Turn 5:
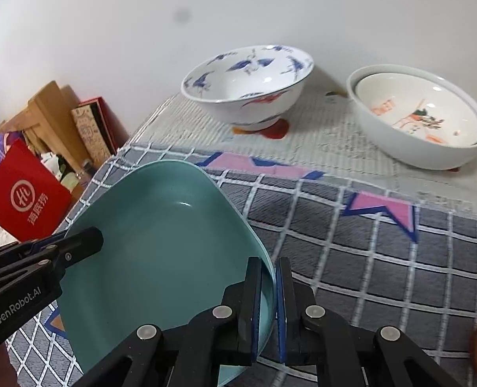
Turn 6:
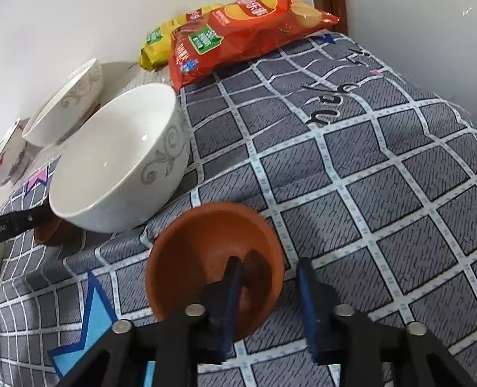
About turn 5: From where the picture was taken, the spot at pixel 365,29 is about 26.5 cm away.
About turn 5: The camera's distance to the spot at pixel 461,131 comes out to 21.3 cm.
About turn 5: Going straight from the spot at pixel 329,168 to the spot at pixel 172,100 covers 35.3 cm.
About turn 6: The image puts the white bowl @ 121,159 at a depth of 19.2 cm.
